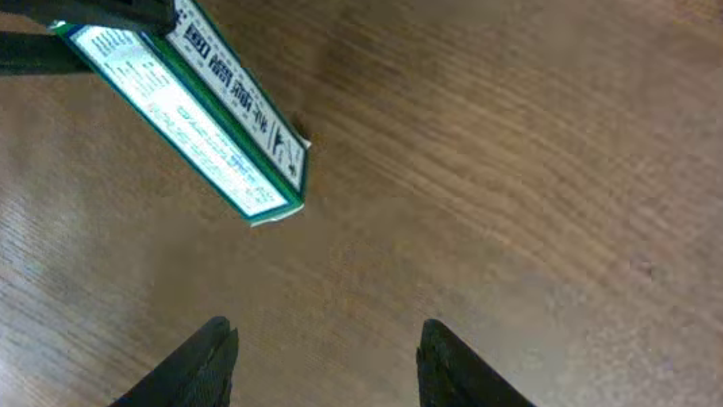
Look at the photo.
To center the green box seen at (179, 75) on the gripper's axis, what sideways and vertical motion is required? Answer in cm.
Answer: left: 4.1 cm / up: 4.6 cm
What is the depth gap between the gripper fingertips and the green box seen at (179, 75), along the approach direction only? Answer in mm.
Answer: about 54 mm
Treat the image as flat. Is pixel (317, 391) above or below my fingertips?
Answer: below
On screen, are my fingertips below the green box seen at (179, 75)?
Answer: yes
